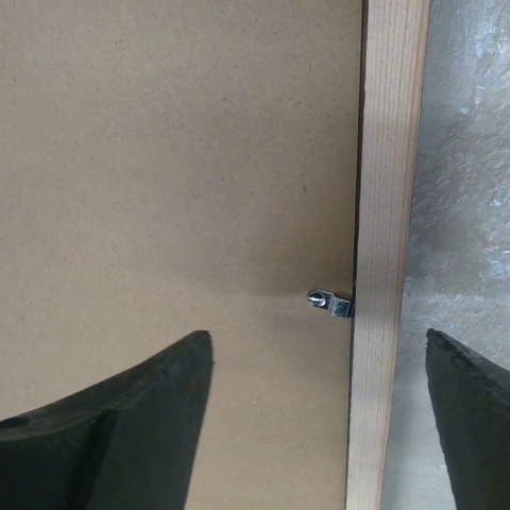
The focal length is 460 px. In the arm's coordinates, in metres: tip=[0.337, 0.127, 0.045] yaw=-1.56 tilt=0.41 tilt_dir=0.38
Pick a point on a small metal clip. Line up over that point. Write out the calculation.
Small metal clip: at (323, 300)
Where the gripper would land: (329, 305)
Offset right in the image ≈ -0.003 m
Offset up in the image ≈ 0.001 m
Image right, in the arm's axes = (cos(yaw), sin(yaw)) = (cos(-1.56), sin(-1.56)) = (0.011, -1.000)
Image up, in the arm's axes = (-sin(yaw), cos(yaw)) = (1.000, 0.011)
Move = offset right × image right + offset up × image up = -0.003 × (0.011, -1.000) + 0.001 × (1.000, 0.011) = (0.001, 0.003) m
Target = tip + move = (0.337, 0.127) + (0.001, 0.003) = (0.338, 0.130) m
Distance to move = √(0.001² + 0.003²) = 0.003 m
Lined up before moving (within 0.02 m)? 0.003 < 0.02, so yes
